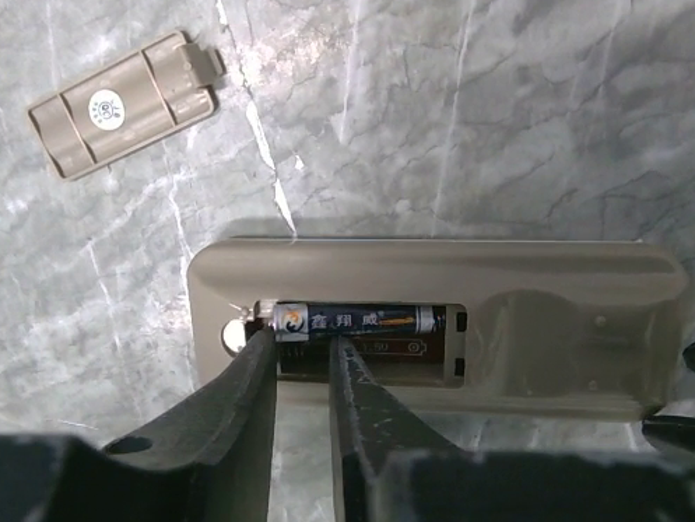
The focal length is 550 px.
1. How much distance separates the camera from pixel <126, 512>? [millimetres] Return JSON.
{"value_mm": 46}
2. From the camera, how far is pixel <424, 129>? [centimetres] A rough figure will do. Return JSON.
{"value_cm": 15}
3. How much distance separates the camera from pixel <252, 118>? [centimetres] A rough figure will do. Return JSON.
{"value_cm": 15}
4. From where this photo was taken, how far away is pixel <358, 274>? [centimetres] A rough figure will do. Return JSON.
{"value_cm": 14}
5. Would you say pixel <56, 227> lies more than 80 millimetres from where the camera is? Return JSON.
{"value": true}
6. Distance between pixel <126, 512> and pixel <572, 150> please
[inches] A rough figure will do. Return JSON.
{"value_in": 5}
